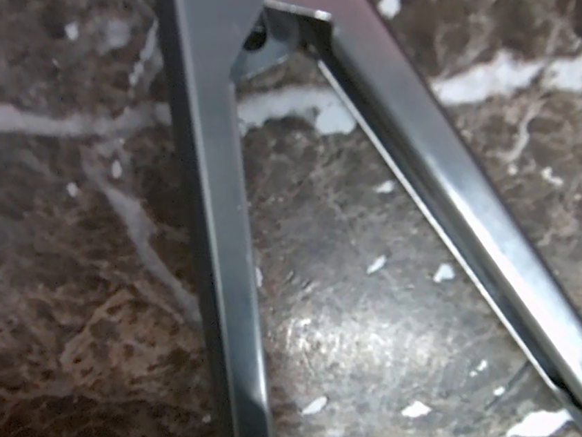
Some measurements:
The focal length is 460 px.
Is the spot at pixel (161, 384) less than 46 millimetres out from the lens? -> No
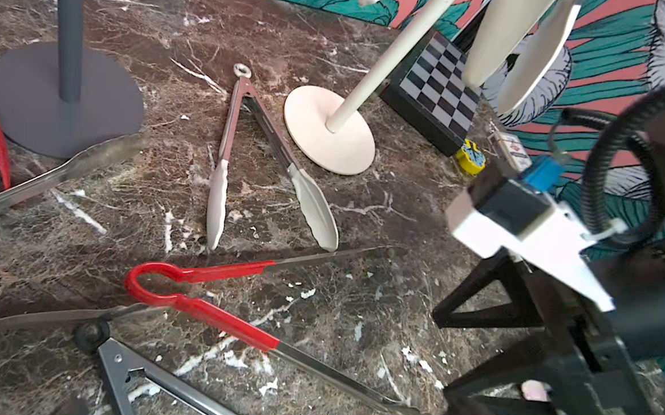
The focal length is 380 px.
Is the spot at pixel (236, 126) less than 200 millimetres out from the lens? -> No
